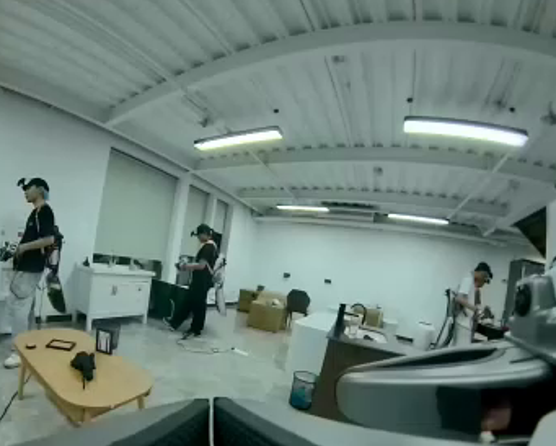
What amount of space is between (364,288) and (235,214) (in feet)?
10.682

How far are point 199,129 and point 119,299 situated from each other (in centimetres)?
254.1

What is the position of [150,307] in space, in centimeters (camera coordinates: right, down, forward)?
(-196.0, 128.1, 329.9)

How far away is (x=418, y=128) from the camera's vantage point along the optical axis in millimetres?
2221

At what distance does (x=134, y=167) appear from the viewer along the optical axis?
3.459 meters

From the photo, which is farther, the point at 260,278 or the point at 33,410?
the point at 260,278

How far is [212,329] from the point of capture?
11.099 feet

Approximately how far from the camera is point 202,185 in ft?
16.264

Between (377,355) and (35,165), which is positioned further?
(35,165)

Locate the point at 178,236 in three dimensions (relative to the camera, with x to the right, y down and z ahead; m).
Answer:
(-1.798, 0.192, 4.261)

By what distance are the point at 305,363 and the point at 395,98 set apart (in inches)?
108.66

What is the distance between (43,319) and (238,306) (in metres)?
3.993

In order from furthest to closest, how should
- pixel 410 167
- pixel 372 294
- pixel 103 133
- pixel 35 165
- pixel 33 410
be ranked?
pixel 372 294 > pixel 410 167 > pixel 103 133 > pixel 35 165 > pixel 33 410

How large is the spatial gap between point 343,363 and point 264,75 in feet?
8.073

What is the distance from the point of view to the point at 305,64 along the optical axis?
6.988ft

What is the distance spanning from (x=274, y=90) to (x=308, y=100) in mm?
368

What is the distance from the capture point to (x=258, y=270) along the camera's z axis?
19.021 ft

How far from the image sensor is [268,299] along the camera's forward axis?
4.345 meters

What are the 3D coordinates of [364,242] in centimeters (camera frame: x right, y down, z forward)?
(190.3, 38.3, 552.8)

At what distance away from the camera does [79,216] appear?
243.6cm

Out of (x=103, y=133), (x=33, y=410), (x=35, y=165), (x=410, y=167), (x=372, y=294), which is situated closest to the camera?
(x=33, y=410)

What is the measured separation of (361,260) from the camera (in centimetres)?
545.1
